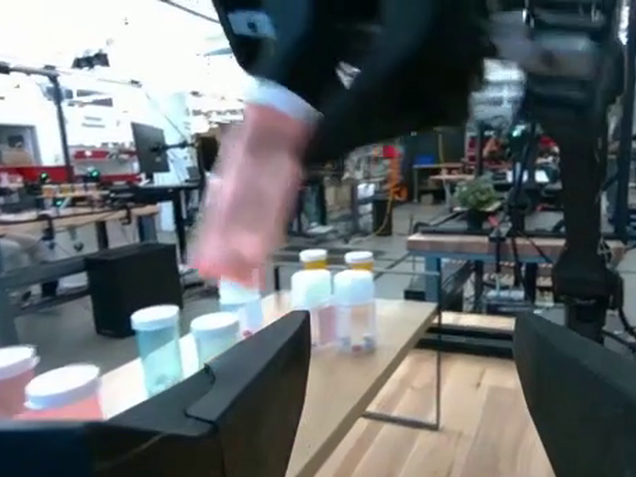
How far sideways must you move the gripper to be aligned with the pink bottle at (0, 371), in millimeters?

188 millimeters to the left, more or less.

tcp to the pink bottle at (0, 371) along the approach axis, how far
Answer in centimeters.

Approximately 8.2 centimeters.

